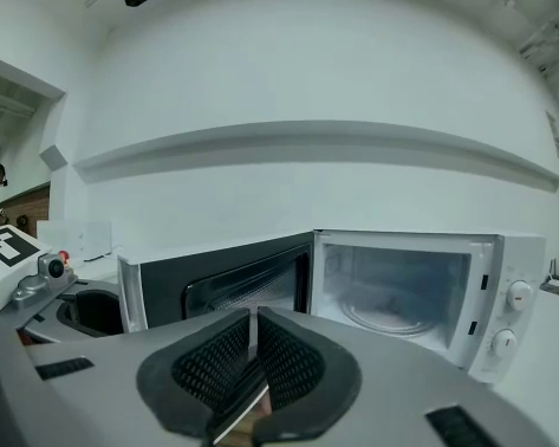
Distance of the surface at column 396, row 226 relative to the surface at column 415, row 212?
149 millimetres

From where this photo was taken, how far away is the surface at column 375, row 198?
908 millimetres

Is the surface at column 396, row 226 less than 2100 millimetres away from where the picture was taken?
yes

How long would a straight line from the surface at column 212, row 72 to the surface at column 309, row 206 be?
925 millimetres

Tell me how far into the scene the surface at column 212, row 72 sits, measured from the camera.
772 millimetres

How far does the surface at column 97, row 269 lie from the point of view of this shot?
638 millimetres

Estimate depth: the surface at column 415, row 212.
902 millimetres

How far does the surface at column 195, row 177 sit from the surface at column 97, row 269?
747 millimetres

